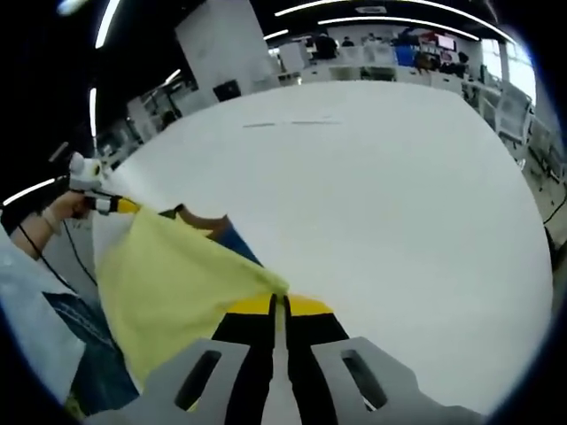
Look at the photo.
**Question:** Which lies at the greater depth: the spot at (352, 258) or the spot at (392, 98)?
**Answer:** The spot at (392, 98).

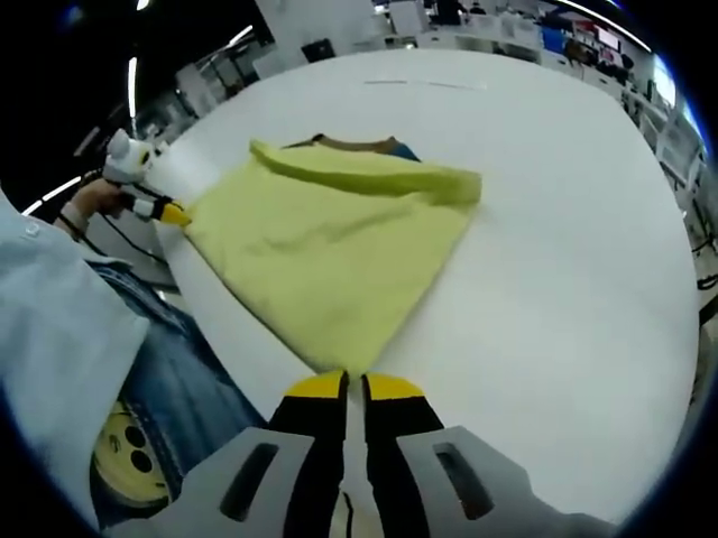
**Question:** Which lies at the greater depth: the spot at (463, 269) or the spot at (303, 71)?
**Answer:** The spot at (303, 71).

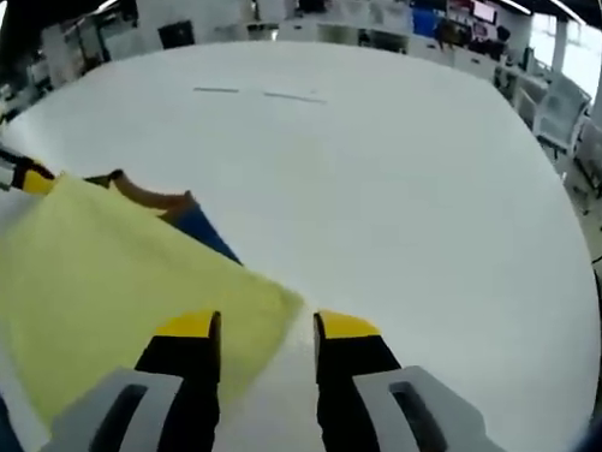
**Question:** Which lies at the greater depth: the garment at (117, 274) or the table at (405, 190)?
**Answer:** The table.

